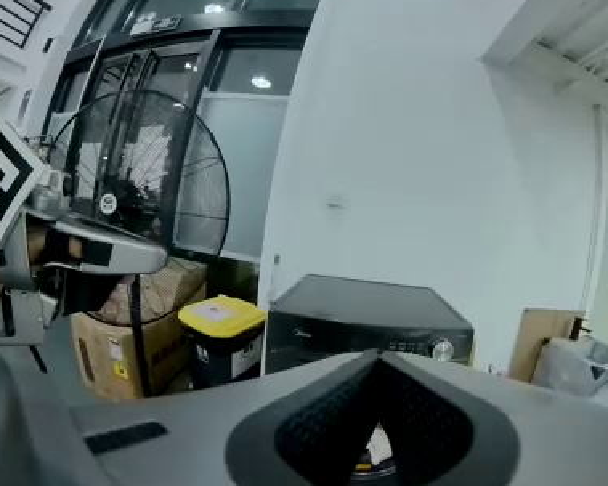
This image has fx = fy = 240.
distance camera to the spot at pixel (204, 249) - 2.01 metres.
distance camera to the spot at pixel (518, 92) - 1.05 metres.
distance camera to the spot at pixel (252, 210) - 1.88 metres.
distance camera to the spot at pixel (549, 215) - 1.08 metres.
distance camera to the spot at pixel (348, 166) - 1.35 metres.
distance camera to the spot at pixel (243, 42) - 1.89 metres.
